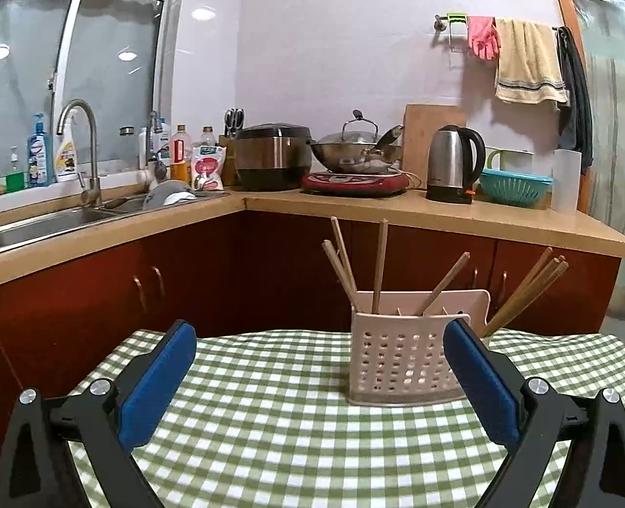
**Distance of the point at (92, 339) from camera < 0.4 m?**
nope

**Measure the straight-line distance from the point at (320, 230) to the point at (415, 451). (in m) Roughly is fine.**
distance from the point at (320, 230) to the point at (415, 451) is roughly 0.63 m

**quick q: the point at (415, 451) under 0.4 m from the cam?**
yep

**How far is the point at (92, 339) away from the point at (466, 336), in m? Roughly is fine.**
The point at (92, 339) and the point at (466, 336) are 0.70 m apart.

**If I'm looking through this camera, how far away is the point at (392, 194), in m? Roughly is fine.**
The image puts the point at (392, 194) at a depth of 0.94 m.

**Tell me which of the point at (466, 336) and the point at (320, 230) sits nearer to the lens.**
Of the point at (466, 336) and the point at (320, 230), the one in front from the camera's view is the point at (466, 336).

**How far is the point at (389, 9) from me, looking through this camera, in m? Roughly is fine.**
In this image, the depth of the point at (389, 9) is roughly 1.00 m.

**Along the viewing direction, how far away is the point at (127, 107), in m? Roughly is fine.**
The point at (127, 107) sits 1.14 m from the camera.

